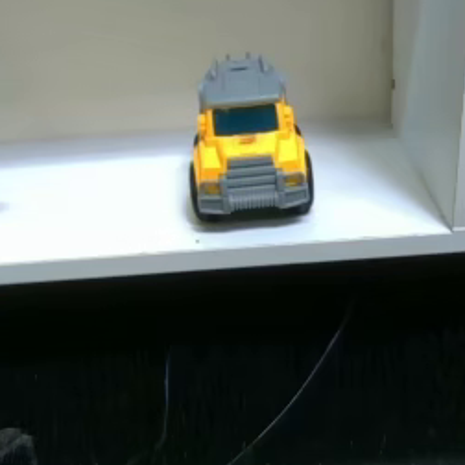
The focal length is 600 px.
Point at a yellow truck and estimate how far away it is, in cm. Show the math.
Pixel: (253, 163)
Edge pixels: (195, 141), (300, 132)
Span in the image = sqrt((300 - 195)**2 + (141 - 132)**2) = 105 px
Actual span ~ 5.5 cm
Distance from the camera = focal length * actual span / span in the image = 600 * 5.5 / 105 = 31.4 cm
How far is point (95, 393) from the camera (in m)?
0.357
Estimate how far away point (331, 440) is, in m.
0.314
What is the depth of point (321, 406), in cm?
33.5
